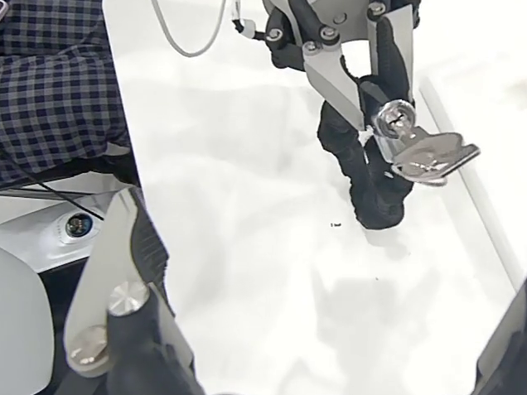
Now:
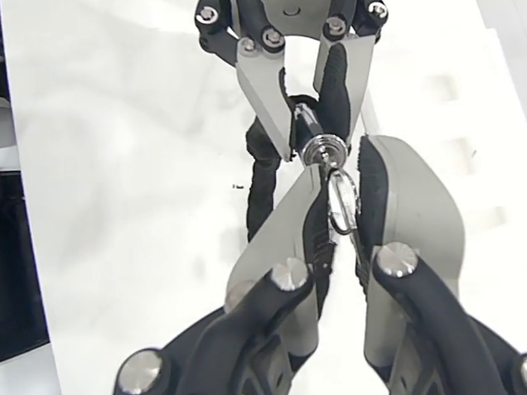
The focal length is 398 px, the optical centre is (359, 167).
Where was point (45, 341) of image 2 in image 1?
hidden
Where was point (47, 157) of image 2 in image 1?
[172, 222]
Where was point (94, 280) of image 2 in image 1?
[220, 328]
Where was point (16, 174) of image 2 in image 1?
hidden
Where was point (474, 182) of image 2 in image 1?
out of view
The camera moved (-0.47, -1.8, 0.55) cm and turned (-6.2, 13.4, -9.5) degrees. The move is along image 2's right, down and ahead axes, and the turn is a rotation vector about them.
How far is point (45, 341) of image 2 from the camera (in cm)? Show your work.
Match in image 1: hidden, so can't triangulate
Depth: about 61.0 cm
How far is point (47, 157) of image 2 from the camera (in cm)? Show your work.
Match in image 1: (172, 222)
Lens distortion: too large to triangulate
Depth: about 40.6 cm
